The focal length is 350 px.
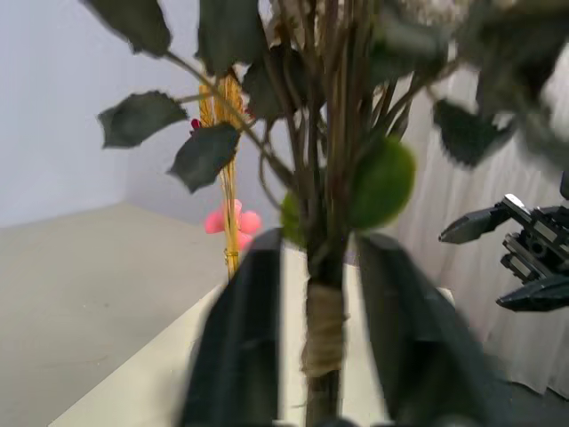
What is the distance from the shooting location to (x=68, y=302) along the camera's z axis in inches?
17.28

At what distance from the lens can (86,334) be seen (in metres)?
0.388

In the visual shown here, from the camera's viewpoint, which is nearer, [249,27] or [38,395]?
[249,27]

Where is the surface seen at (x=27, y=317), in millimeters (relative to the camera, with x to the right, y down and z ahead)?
(-296, 117, 398)

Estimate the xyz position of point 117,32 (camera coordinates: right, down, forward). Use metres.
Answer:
(-0.044, -0.049, 0.092)

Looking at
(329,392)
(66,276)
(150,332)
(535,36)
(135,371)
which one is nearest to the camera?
(535,36)

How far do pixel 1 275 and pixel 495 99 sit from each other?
595 millimetres

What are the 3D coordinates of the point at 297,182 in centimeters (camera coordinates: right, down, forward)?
(0.4, -0.9, 9.8)

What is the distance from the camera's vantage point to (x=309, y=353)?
105mm

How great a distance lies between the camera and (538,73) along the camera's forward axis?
8.4cm

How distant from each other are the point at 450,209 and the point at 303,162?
4.134ft

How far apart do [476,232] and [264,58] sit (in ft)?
0.937

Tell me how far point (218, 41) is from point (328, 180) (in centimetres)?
4.7

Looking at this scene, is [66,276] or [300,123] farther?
[66,276]

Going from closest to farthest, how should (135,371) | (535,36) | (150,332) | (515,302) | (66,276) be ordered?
(535,36)
(515,302)
(135,371)
(150,332)
(66,276)

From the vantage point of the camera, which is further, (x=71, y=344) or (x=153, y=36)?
(x=71, y=344)

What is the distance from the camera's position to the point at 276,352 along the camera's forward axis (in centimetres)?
6.9

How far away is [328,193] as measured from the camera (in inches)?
3.76

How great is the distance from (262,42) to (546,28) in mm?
66

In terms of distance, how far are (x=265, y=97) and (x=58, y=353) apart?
1.256ft

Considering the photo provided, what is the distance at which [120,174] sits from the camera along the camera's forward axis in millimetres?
868

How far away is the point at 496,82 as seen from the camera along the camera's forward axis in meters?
0.084

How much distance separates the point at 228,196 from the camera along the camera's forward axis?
0.286 metres
